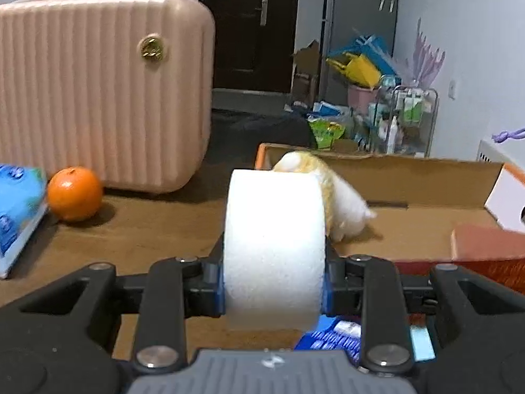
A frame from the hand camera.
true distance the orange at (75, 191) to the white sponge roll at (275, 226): 33.3 centimeters.
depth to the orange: 37.3 centimeters.
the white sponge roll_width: 2.9 centimeters.
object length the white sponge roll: 5.1 centimeters.
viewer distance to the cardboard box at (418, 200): 48.6 centimeters.
